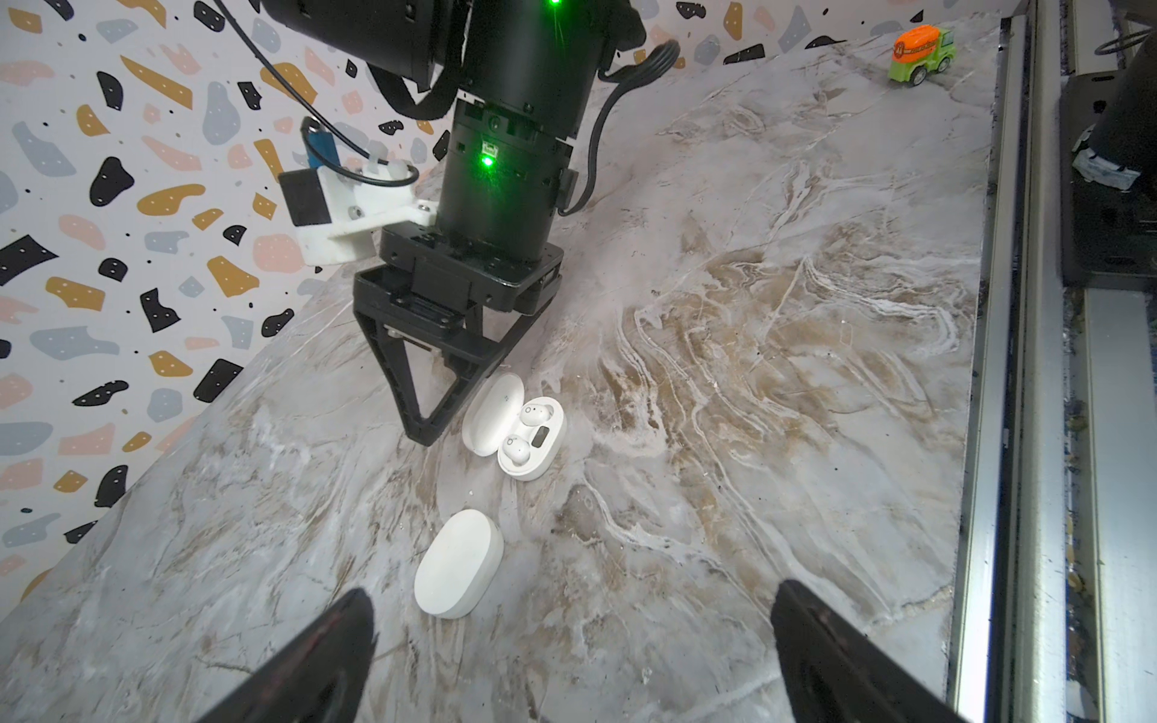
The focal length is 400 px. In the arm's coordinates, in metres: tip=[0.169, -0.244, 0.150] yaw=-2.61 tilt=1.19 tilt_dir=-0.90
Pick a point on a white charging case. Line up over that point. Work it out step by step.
White charging case: at (464, 553)
Going straight down, the gripper lands at: (663, 683)
Offset right in the picture ≈ -0.107 m
Offset up in the picture ≈ 0.063 m
Picture right, in the arm's axes = (cos(yaw), sin(yaw)) = (cos(-2.61), sin(-2.61)) = (-0.862, -0.507)
Picture up, in the arm's axes = (-sin(yaw), cos(yaw)) = (0.507, -0.862)
Move = offset right × picture right + offset up × picture up = -0.107 × (-0.862, -0.507) + 0.063 × (0.507, -0.862) = (0.124, 0.000) m
Target = tip + move = (0.169, -0.244) + (0.124, 0.000) = (0.293, -0.244) m
Distance to move = √(0.124² + 0.000²) = 0.124 m
Lined up already (within 0.02 m)? 0.124 ≥ 0.02, so no
